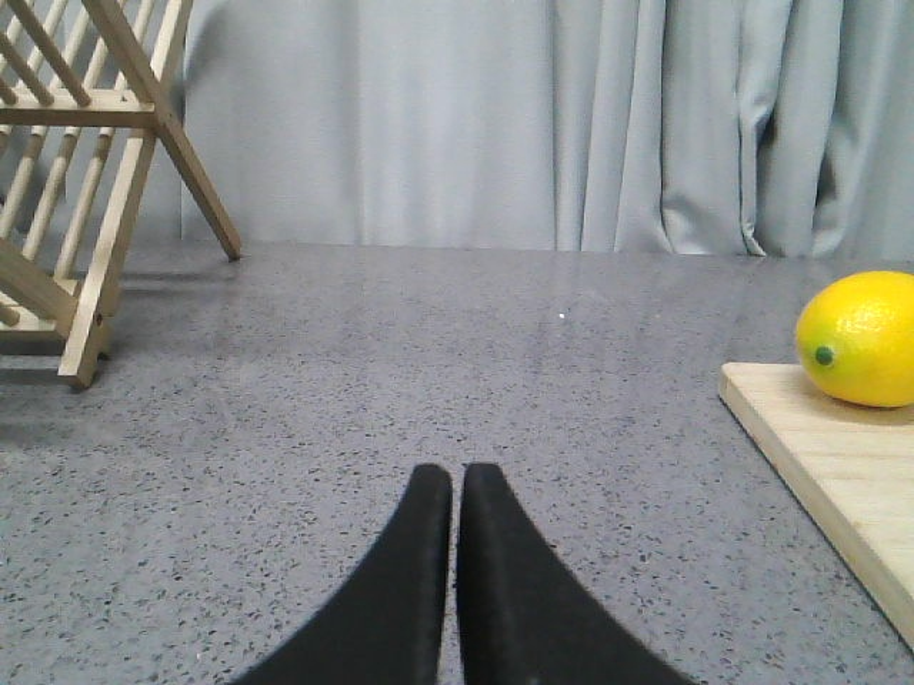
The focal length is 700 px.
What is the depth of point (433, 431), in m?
0.35
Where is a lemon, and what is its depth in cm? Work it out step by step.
Location: (854, 328)
Endpoints: (854, 274), (854, 401)
Size in pixels = 401 - 274 = 127 px
Real size ≈ 6.2 cm
Distance from the camera = focal length * real size / size in pixels = 700 * 6.2 / 127 = 34.2 cm
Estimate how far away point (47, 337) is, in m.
0.38
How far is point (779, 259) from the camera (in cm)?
69.5
